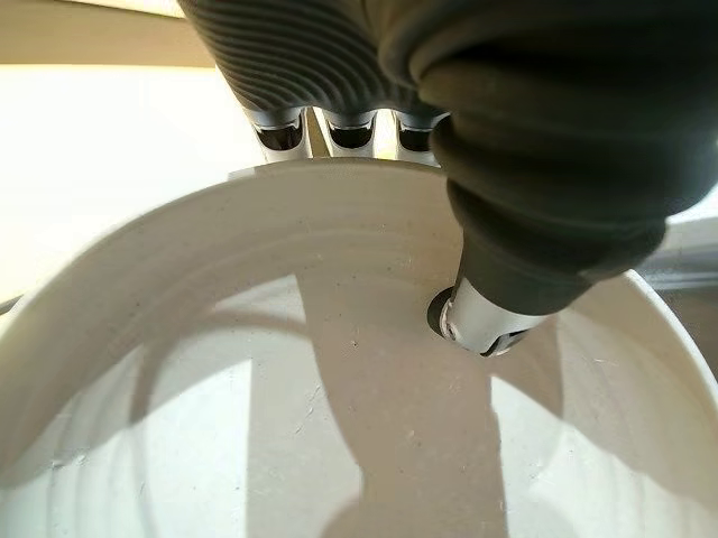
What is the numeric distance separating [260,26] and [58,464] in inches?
5.30

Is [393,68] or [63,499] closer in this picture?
[393,68]

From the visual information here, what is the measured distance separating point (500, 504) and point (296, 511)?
6.5 cm

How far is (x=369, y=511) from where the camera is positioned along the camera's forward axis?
4.45 inches

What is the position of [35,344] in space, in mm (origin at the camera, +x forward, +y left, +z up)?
(104, 98, -16)

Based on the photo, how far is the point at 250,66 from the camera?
3.10 inches

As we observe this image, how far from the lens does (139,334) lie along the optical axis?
0.124 m

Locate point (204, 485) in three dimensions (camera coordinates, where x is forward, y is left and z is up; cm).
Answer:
(11.4, 5.2, -6.4)

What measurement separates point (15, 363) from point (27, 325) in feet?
0.037

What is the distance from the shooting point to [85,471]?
110 mm

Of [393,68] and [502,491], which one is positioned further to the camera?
[502,491]

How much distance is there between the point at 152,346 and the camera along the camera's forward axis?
0.125 meters

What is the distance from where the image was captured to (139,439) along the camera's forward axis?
0.117 m

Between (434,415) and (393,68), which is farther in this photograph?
(434,415)

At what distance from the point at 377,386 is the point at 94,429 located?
0.093 m

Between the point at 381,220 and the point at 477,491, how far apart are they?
0.311 ft

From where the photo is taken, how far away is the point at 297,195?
0.116 m

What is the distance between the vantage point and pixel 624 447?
0.371 feet

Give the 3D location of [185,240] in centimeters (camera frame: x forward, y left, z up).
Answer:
(11.8, 6.1, 1.6)

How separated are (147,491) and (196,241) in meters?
0.082

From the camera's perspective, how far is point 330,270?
0.433ft
